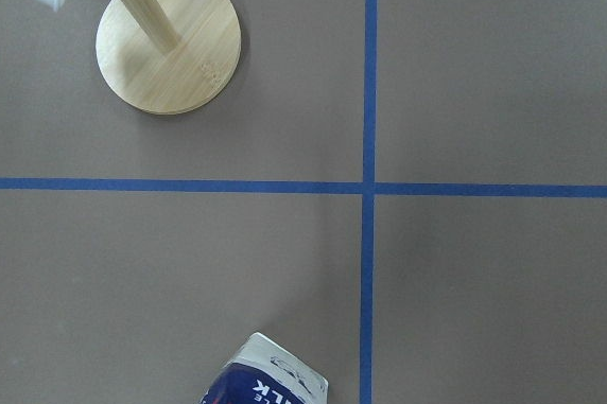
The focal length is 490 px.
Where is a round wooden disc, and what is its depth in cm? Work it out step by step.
Location: (170, 83)
Opposite edges: (110, 86), (229, 0)
Span in the image = sqrt((229 - 110)^2 + (86 - 0)^2) = 147 px
Actual span ≈ 12.7 cm
Distance = focal length * actual span / span in the image = 490 * 12.7 / 147 = 42.3 cm
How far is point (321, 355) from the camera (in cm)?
40.9
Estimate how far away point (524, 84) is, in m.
0.413
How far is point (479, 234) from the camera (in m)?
0.407
